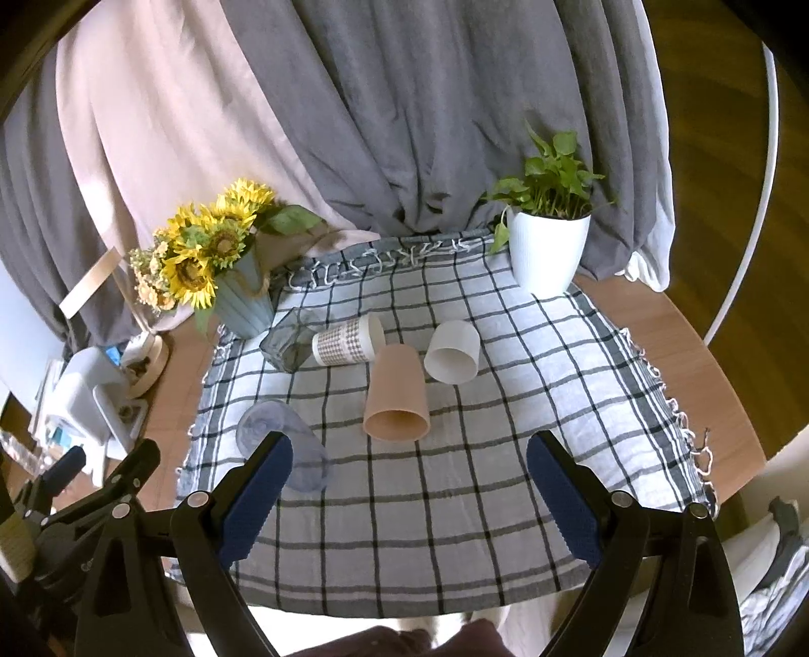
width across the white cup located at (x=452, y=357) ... 62 millimetres
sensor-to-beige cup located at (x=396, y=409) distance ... 312 millimetres
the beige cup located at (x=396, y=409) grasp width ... 64 millimetres
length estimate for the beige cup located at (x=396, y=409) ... 118 millimetres
